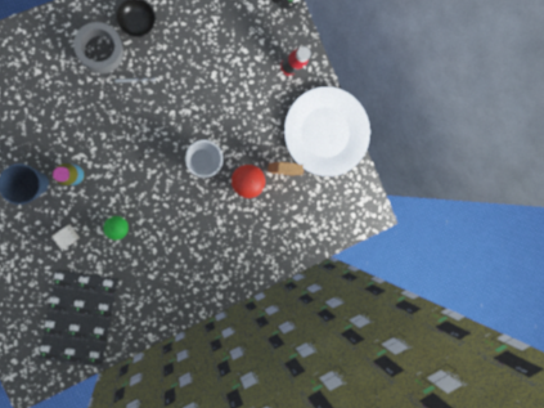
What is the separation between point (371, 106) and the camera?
4.421 ft

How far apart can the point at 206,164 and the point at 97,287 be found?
0.396 metres

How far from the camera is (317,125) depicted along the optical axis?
1.087 meters

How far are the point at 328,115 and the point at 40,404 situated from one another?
5.488 ft

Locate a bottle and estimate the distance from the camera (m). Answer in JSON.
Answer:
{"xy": [68, 174], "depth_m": 0.814}

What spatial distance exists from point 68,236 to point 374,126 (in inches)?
38.71

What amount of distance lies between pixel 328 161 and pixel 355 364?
50.7 cm

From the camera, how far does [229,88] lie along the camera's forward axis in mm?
1025

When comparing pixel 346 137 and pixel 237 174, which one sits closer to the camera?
pixel 237 174

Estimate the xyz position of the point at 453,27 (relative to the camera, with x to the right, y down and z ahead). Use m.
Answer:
(0.385, -0.379, 0.920)

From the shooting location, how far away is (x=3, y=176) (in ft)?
2.640

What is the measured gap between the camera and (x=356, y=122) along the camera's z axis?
1108mm

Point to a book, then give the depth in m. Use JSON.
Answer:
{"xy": [79, 318], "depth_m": 0.953}

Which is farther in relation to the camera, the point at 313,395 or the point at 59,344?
the point at 313,395

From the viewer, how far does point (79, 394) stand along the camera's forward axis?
174.2 cm

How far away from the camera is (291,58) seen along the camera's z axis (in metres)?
0.976

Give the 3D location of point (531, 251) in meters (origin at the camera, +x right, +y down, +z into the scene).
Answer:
(1.298, 0.231, 2.295)

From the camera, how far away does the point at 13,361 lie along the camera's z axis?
92.8 cm
